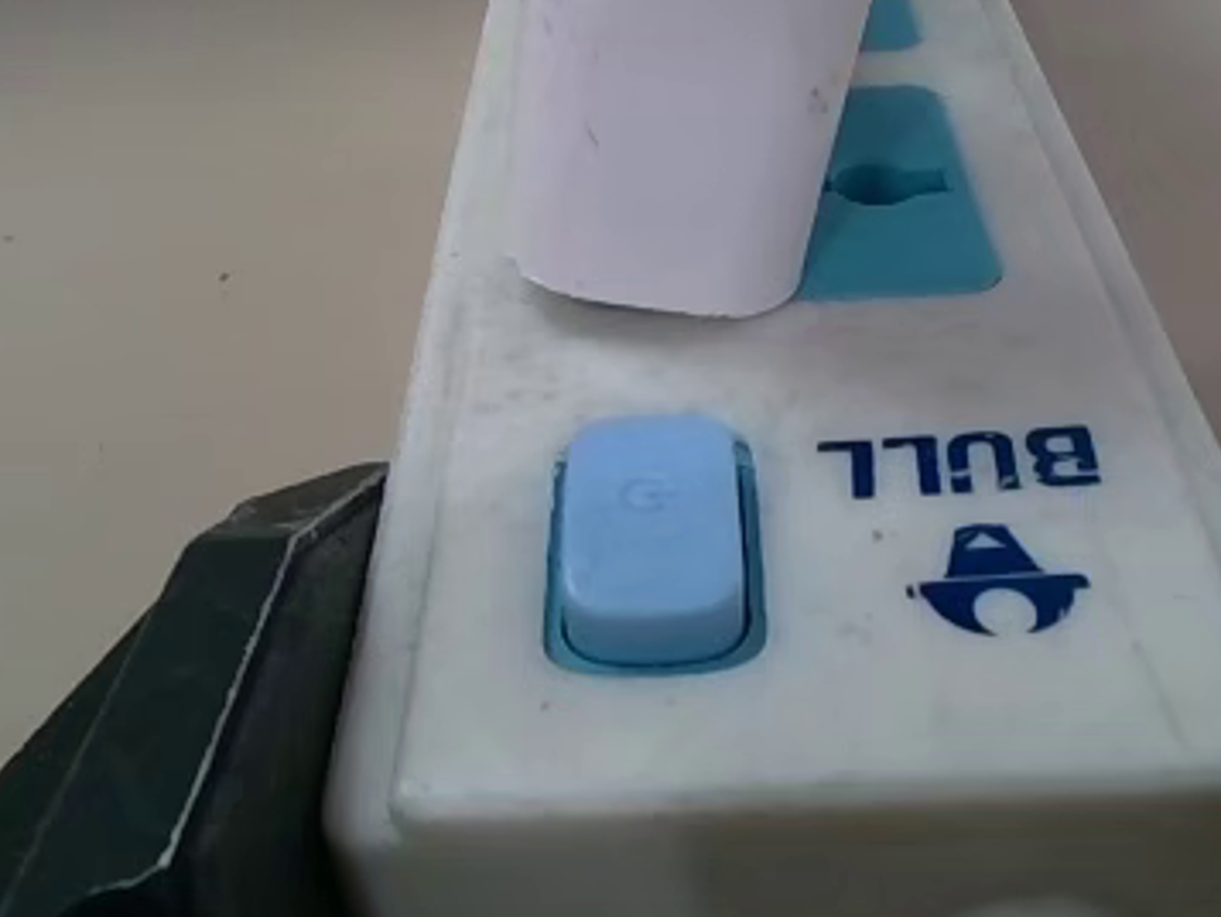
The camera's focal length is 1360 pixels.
1. Image-space vertical direction of the power strip relative to the blue rocker switch: up or down?
Down.
2. In the wrist camera image, does the blue rocker switch need to be moved right or left to be at the power strip?
Right.
